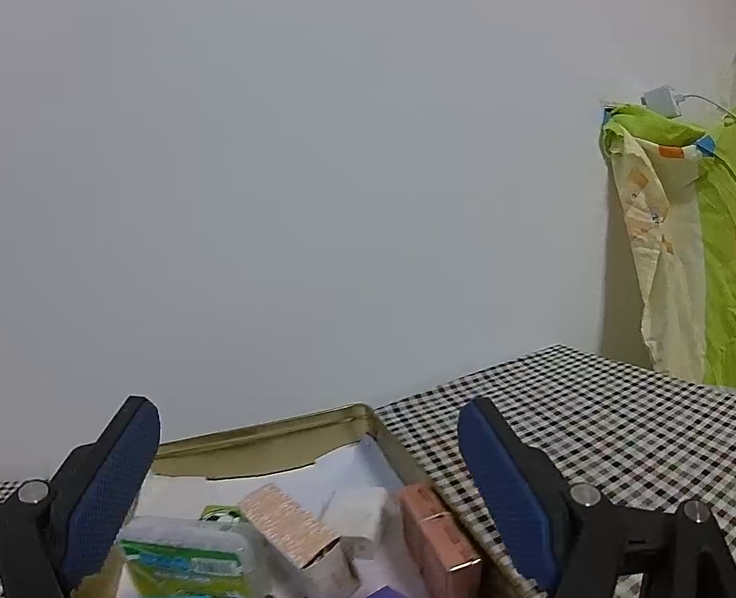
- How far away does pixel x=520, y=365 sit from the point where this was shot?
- 0.496 meters
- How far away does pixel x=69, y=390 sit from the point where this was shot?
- 0.371 meters
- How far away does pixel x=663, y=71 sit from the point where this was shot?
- 0.571 meters
